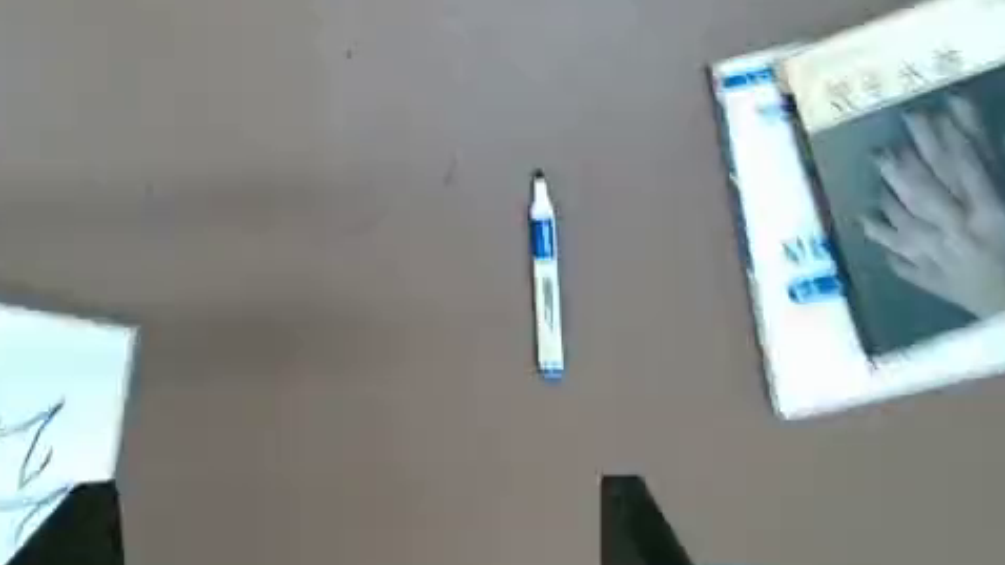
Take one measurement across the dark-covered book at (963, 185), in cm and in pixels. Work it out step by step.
Actual span ~ 20.3 cm
Edges: (912, 9), (1000, 312)
Span in the image = sqrt((1000 - 912)**2 + (312 - 9)**2) = 316 px
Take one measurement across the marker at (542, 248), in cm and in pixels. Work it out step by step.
Actual span ~ 13.7 cm
Edges: (538, 171), (551, 378)
Span in the image = sqrt((551 - 538)**2 + (378 - 171)**2) = 207 px
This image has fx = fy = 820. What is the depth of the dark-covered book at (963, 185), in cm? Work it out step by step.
Depth = focal length * actual span / span in the image = 820 * 20.3 / 316 = 52.7 cm
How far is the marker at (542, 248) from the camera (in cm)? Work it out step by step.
Depth = focal length * actual span / span in the image = 820 * 13.7 / 207 = 54.3 cm
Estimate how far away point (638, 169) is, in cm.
52.8
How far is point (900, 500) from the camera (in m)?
0.554
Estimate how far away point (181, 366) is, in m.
0.535
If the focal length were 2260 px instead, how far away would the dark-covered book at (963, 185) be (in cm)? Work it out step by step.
Depth = focal length * actual span / span in the image = 2260 * 20.3 / 316 = 145.2 cm
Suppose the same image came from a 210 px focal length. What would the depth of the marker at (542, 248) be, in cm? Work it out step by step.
Depth = focal length * actual span / span in the image = 210 * 13.7 / 207 = 13.9 cm
